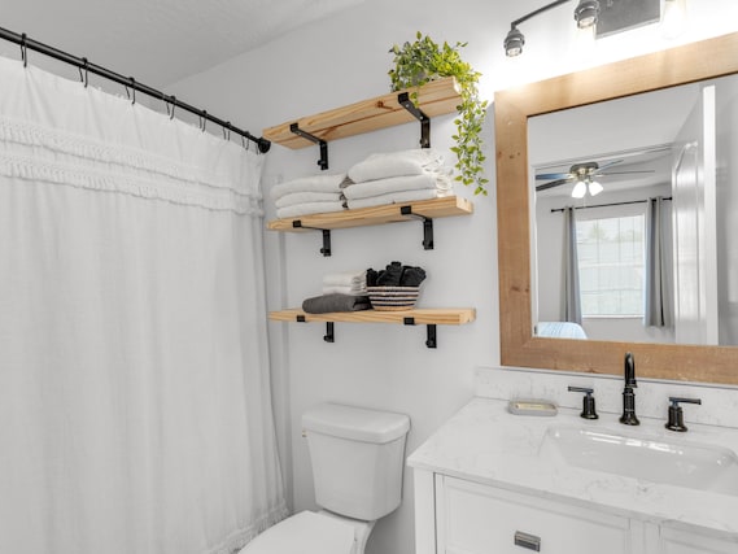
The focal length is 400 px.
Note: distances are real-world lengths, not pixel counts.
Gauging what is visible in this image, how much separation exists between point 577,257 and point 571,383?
0.39 meters

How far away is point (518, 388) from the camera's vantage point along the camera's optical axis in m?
1.29

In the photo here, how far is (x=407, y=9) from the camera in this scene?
1.47 meters

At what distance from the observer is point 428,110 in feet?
4.54

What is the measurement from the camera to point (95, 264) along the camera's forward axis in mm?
1280

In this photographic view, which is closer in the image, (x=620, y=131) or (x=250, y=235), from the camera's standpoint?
(x=620, y=131)

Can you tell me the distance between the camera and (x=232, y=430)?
5.39 feet

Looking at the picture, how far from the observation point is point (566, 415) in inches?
45.7

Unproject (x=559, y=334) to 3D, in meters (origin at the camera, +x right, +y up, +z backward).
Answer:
(0.60, -0.18, -1.23)

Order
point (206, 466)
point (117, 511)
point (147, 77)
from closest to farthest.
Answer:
1. point (117, 511)
2. point (206, 466)
3. point (147, 77)

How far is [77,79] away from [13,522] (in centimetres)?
196

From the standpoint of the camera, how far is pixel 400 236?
153cm

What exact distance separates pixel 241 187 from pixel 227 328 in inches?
24.3

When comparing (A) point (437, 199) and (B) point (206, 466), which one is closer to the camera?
(A) point (437, 199)

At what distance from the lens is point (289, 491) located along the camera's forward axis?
74.4 inches

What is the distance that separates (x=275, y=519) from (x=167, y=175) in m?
1.51

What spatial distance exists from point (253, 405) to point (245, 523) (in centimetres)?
46

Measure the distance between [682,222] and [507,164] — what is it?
52 centimetres

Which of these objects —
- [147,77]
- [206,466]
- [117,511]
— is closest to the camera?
[117,511]

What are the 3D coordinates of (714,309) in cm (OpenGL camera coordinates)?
(93, -9, -104)

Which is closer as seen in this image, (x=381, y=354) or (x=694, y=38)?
(x=694, y=38)

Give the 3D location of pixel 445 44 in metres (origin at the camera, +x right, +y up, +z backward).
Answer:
(0.24, 0.73, -1.23)

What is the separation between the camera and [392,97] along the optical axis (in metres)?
1.28
